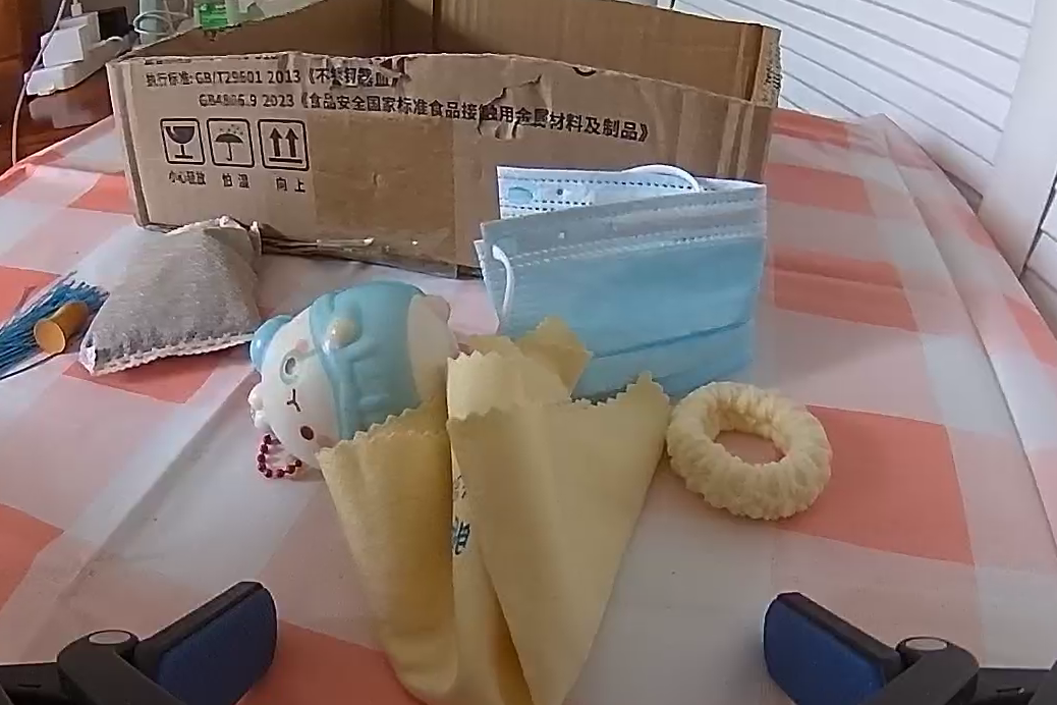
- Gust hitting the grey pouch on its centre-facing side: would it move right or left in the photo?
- left
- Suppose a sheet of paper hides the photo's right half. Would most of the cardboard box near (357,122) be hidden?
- no
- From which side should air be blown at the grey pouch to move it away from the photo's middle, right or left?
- right
